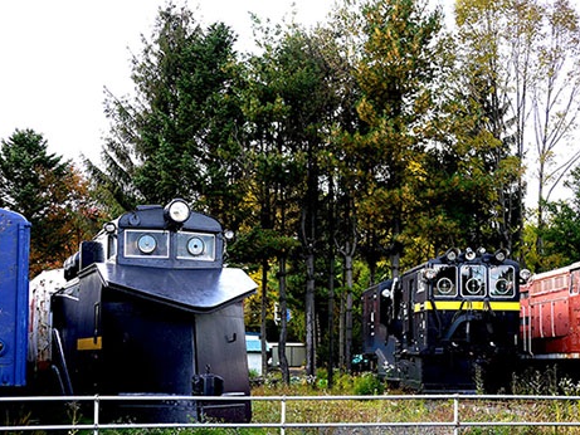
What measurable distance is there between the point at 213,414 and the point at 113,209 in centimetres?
2396

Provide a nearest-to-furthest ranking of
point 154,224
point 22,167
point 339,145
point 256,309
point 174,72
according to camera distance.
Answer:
1. point 154,224
2. point 339,145
3. point 174,72
4. point 22,167
5. point 256,309

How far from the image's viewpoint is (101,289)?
13.9 m

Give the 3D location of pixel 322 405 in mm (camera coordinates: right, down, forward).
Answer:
(741, 4258, 18626)

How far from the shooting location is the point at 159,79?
38.1 metres

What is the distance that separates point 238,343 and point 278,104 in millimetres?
18738

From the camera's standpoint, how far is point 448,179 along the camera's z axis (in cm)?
3189

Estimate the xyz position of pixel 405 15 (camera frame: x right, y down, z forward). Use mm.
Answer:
(4538, -7918, 32139)

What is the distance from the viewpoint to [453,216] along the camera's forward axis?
3272cm

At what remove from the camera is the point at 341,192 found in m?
34.6

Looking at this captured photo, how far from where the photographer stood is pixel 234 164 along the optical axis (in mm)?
35295

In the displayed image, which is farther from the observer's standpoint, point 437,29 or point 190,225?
point 437,29

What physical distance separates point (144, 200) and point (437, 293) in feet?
55.7

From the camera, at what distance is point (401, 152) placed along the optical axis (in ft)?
102

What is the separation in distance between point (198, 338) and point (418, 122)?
67.4 ft

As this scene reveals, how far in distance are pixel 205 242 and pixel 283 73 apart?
18.8m

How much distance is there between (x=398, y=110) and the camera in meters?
32.5

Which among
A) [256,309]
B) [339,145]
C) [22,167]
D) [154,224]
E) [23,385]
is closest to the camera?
[23,385]

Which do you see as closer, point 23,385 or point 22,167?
point 23,385

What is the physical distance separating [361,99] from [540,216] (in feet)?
28.6

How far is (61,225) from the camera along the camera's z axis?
4482 centimetres

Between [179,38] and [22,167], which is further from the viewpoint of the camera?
[22,167]

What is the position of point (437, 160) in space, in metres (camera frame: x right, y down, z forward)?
(6.21, -2.41, 34.52)
